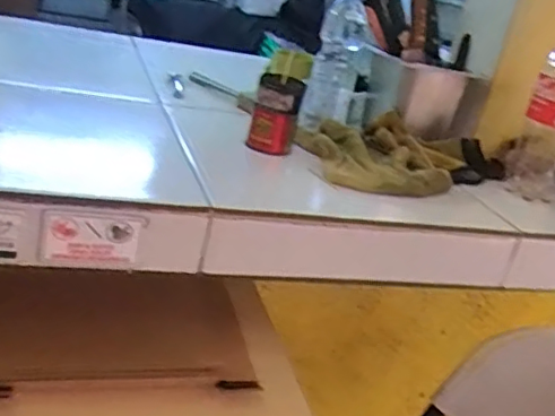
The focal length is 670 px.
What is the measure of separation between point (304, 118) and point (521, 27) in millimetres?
354

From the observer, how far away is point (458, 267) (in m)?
0.836

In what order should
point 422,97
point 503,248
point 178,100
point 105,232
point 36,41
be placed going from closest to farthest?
point 105,232, point 503,248, point 422,97, point 178,100, point 36,41

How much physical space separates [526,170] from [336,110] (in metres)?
0.299

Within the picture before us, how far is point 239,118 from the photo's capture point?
3.552ft

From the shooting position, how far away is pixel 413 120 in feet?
3.348

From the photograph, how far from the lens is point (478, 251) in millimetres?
833

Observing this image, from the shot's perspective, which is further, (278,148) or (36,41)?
(36,41)

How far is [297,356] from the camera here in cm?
119.3

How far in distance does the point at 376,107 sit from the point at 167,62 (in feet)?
2.000

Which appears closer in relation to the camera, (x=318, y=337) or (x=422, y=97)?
(x=422, y=97)

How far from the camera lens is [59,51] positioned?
145.0 centimetres

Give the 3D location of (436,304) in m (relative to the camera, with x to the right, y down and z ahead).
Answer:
(0.278, 0.168, 1.175)

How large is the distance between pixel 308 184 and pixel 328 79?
0.573ft

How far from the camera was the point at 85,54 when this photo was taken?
146.7 cm

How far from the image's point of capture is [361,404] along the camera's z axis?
125.4 cm

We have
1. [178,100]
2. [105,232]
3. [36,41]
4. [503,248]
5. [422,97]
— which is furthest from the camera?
[36,41]

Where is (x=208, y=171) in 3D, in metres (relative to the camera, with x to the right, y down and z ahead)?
(-0.113, -0.060, 1.096)

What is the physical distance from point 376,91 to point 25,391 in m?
0.700

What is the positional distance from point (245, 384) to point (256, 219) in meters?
0.189

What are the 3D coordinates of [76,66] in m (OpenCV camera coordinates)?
(-0.449, -0.316, 1.482)

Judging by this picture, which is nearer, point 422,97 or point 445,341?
point 422,97

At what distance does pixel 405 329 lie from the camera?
1197 mm
